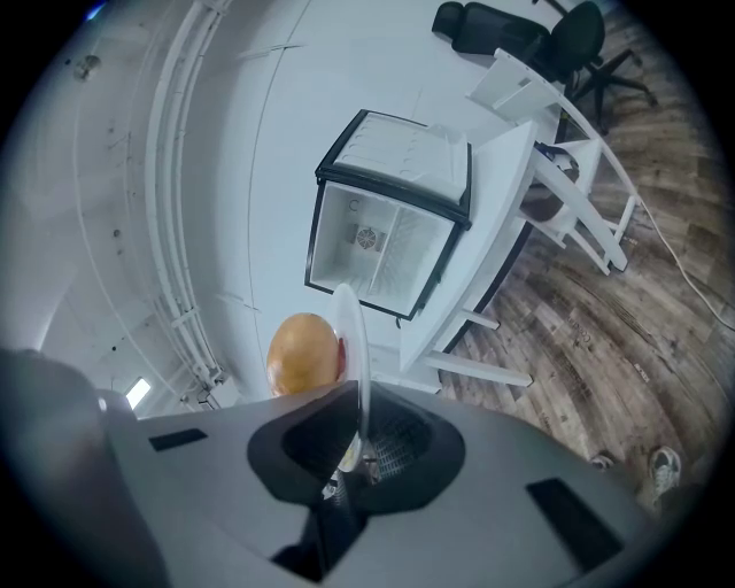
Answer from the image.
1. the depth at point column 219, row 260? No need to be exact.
1.51 metres
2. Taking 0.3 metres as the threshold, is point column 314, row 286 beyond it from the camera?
yes
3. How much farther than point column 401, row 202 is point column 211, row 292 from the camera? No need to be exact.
1.29 metres
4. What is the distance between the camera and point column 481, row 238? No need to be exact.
0.38 metres
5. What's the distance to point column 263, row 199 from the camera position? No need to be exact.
1.16 metres
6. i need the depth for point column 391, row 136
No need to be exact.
0.46 metres
